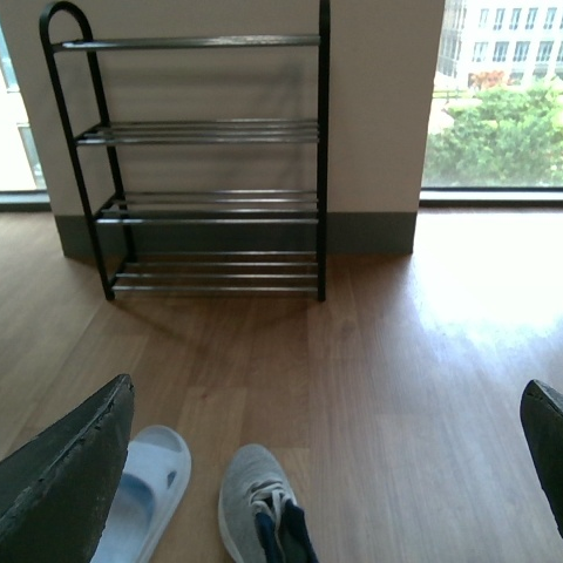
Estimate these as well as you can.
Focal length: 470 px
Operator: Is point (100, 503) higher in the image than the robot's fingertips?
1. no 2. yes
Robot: 1
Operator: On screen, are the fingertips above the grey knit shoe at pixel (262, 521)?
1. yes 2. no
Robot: 1
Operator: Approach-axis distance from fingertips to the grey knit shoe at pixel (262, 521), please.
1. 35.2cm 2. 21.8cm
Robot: 2
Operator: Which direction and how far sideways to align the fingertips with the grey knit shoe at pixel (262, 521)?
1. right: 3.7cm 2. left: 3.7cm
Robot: 2
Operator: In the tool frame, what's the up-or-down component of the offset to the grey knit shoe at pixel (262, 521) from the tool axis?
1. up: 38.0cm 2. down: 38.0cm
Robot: 2
